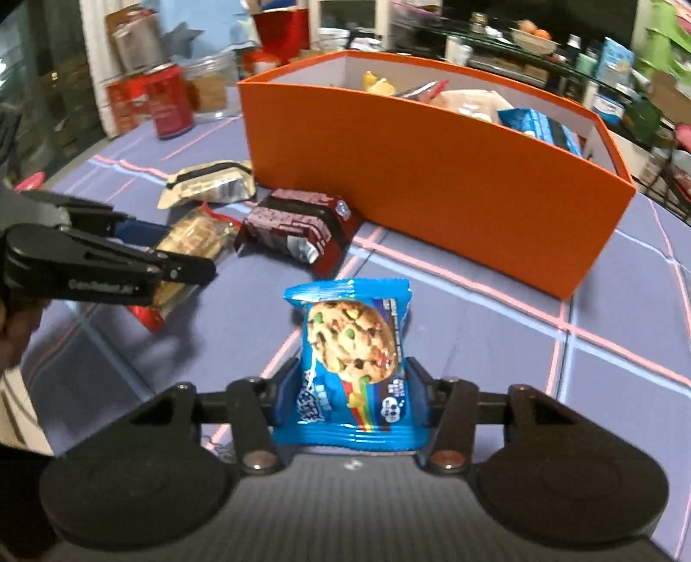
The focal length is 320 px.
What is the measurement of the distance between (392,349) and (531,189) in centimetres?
12.1

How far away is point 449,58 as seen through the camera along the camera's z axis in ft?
3.896

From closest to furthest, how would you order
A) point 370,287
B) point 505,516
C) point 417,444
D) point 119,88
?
point 505,516
point 417,444
point 370,287
point 119,88

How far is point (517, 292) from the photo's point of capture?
0.677ft

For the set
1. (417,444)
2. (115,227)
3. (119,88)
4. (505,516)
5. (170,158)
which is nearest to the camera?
(505,516)

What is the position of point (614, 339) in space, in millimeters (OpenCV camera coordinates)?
(190, 39, 178)

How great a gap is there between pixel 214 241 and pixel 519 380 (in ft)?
0.721

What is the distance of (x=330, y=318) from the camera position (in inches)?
5.58

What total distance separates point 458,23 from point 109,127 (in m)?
2.121

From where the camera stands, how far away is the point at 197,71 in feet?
1.165

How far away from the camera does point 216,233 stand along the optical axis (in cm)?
21.4

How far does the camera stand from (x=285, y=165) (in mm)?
249

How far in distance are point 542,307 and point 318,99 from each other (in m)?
0.208

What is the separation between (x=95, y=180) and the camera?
0.330 metres

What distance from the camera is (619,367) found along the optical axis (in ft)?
0.537

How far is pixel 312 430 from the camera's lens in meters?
0.121

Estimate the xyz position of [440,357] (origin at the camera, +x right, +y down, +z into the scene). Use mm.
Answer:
(48, 41, 176)

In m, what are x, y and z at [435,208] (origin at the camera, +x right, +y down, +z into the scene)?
(0.053, -0.052, 0.207)

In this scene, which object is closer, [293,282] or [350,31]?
[293,282]

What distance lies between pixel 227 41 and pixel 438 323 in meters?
1.454

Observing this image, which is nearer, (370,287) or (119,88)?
(370,287)

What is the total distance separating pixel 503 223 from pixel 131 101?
6.151ft

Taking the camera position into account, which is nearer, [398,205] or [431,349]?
[431,349]
